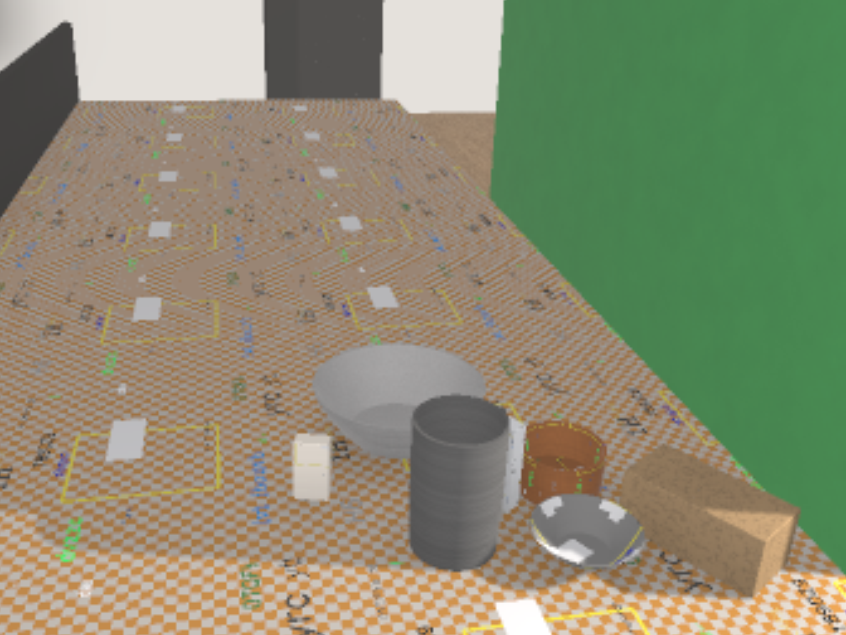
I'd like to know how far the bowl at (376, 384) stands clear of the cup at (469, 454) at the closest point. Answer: roughly 4.4 centimetres
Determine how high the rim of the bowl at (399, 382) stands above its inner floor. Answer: roughly 4.8 centimetres
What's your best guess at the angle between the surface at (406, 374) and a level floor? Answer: roughly 55°
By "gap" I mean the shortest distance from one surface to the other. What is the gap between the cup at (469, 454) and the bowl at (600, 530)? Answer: roughly 2.2 centimetres
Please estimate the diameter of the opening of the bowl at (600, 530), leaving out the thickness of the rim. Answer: roughly 8.2 centimetres
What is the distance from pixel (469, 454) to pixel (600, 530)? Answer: roughly 15.1 centimetres
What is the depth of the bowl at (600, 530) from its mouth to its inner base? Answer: roughly 2.1 centimetres
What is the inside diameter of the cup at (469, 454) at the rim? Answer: roughly 6.5 centimetres
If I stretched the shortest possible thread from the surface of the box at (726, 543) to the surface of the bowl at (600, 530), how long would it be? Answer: roughly 0.9 centimetres
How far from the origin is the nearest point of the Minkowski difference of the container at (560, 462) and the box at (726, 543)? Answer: roughly 2.6 centimetres
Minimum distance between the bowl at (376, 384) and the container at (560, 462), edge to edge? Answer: roughly 4.1 centimetres
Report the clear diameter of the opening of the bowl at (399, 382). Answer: roughly 15.0 centimetres
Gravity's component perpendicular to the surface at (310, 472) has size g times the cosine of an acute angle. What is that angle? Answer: roughly 90°
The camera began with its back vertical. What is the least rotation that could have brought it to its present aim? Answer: roughly 25°
